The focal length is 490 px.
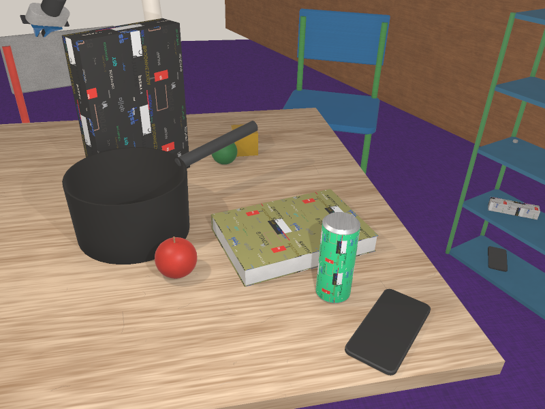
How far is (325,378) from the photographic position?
621mm

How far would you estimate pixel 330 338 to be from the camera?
0.677m

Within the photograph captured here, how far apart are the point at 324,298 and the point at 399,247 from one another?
0.201 meters

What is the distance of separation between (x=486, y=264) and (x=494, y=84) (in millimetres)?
762

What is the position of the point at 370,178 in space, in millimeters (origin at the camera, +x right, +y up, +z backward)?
(541, 144, -2699)

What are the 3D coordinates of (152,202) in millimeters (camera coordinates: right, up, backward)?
(-184, 4, -753)

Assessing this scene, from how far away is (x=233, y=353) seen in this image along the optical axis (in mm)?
651

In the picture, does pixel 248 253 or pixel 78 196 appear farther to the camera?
pixel 78 196

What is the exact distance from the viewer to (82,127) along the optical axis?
90.2 centimetres

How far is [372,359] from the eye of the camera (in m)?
0.638

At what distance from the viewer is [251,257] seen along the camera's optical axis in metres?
0.769

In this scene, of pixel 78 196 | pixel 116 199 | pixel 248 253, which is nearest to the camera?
pixel 248 253

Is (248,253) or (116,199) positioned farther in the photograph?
(116,199)

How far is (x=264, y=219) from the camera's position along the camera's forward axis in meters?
0.858

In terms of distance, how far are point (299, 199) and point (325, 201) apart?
0.163 ft

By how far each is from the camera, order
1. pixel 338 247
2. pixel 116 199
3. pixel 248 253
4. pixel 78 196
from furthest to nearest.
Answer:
pixel 116 199
pixel 78 196
pixel 248 253
pixel 338 247

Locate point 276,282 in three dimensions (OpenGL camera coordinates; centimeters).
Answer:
(0.6, -12.2, -77.1)

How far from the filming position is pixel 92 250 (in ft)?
2.609

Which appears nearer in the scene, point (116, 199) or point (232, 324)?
point (232, 324)

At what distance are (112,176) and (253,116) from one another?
0.526 meters

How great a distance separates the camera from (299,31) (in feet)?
7.759

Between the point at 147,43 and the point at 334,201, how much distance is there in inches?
17.52

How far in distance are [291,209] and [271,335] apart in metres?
0.272
